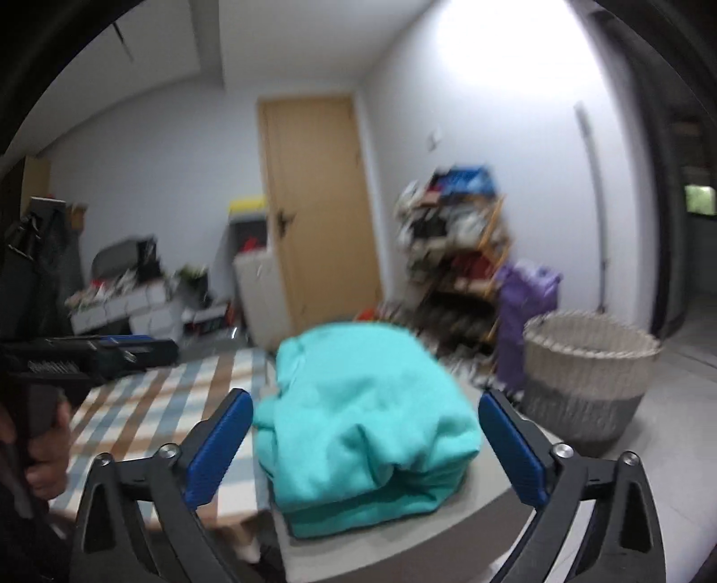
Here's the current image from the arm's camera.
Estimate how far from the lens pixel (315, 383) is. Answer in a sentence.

I'd say 0.27 m.

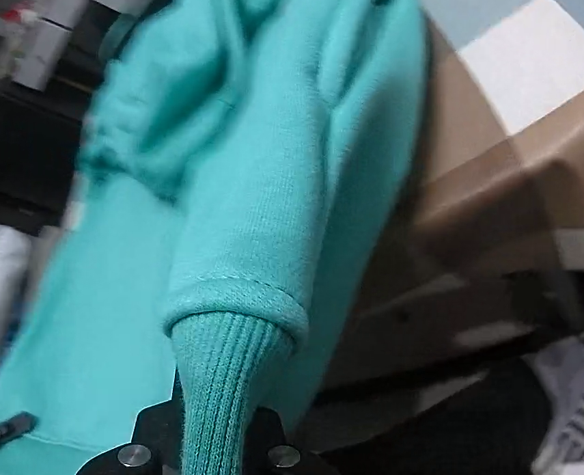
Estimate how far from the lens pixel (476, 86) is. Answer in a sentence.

I'd say 0.17 m.

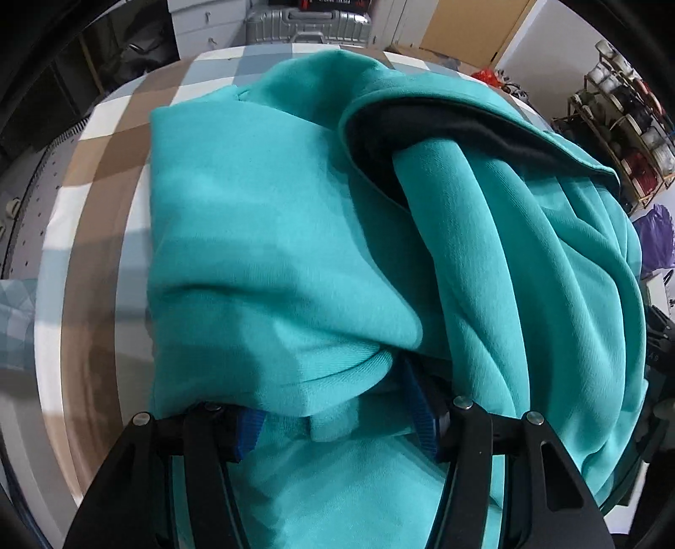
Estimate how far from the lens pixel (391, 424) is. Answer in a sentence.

I'd say 0.10 m.

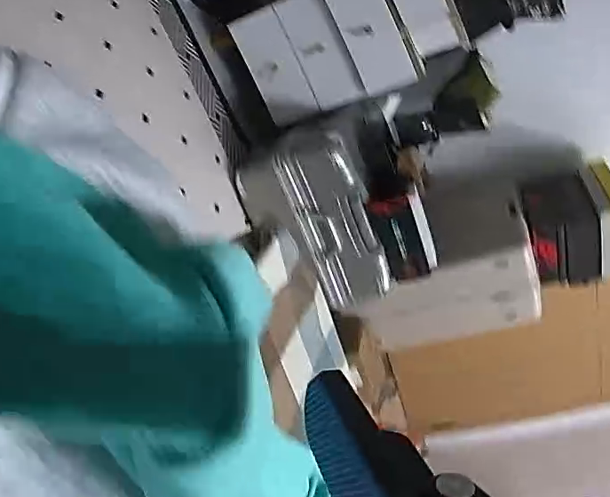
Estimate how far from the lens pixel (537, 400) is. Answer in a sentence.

I'd say 2.38 m.

